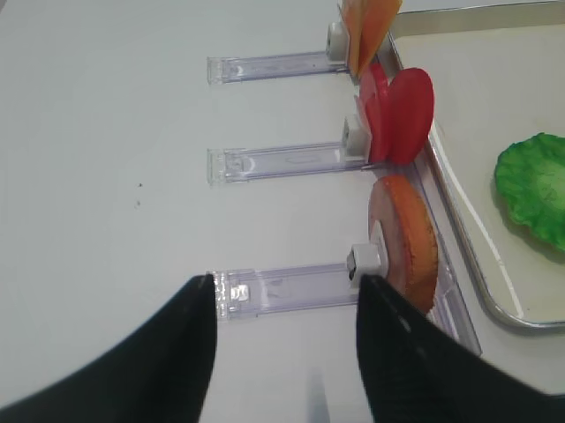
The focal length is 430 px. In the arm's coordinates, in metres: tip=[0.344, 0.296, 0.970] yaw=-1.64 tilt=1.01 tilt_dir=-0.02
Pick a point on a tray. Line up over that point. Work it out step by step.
Tray: at (493, 59)
Spot straight below the gripper: (307, 414)
Error right in the picture ≈ 0.212 m
Error up in the picture ≈ 0.335 m
Picture right, in the arm's axes = (cos(yaw), sin(yaw)) = (cos(-1.64), sin(-1.64)) = (-0.069, -0.998)
Picture up, in the arm's axes = (-sin(yaw), cos(yaw)) = (0.998, -0.069)
Move = error right × picture right + error up × picture up = 0.212 × (-0.069, -0.998) + 0.335 × (0.998, -0.069) = (0.320, -0.235) m
Goal = tip + move = (0.344, 0.296) + (0.320, -0.235) = (0.664, 0.061) m
Length of the move = √(0.320² + (-0.235)²) = 0.397 m
Lined up before the move (within 0.02 m)? 0.397 ≥ 0.02, so no
